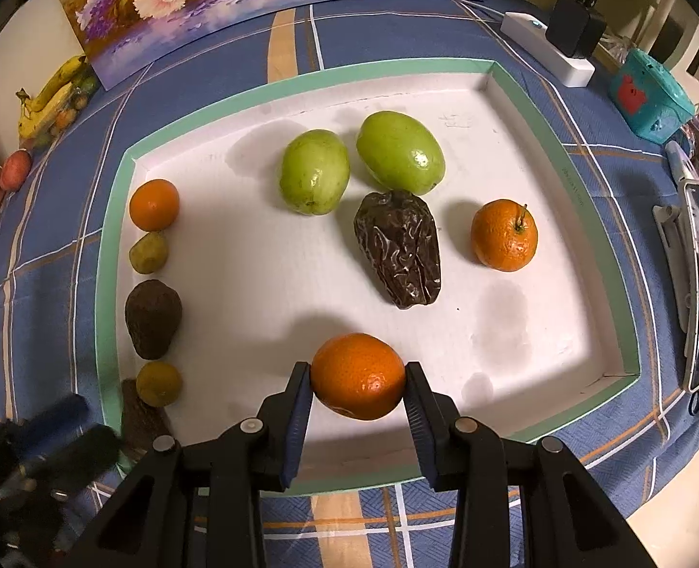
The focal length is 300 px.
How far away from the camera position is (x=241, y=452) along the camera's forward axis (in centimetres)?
6.3

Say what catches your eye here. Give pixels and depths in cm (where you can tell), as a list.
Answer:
- teal box [650,93]
- stemmed orange [504,233]: 11.6 cm
- flower painting [241,6]
- power strip [546,47]
- wrinkled date [399,248]: 11.9 cm

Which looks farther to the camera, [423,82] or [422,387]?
[423,82]

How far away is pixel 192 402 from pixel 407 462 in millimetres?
115

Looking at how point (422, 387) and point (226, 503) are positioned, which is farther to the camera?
point (422, 387)

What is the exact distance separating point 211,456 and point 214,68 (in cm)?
31.5

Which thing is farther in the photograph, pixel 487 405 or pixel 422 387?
pixel 487 405

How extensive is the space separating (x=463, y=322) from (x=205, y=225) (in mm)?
154

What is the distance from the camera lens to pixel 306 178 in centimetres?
12.7

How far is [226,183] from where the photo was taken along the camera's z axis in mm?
168

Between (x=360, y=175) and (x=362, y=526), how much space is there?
0.618 ft

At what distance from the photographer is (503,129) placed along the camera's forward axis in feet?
0.533

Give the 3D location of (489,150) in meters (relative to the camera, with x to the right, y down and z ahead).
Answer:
(0.088, -0.085, 0.158)

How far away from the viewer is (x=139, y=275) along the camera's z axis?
159mm

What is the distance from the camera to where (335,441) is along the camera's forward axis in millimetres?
125

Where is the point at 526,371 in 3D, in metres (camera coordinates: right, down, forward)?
(0.088, 0.043, 0.124)

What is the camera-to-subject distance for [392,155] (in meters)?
0.127

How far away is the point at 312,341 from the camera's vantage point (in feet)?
0.453
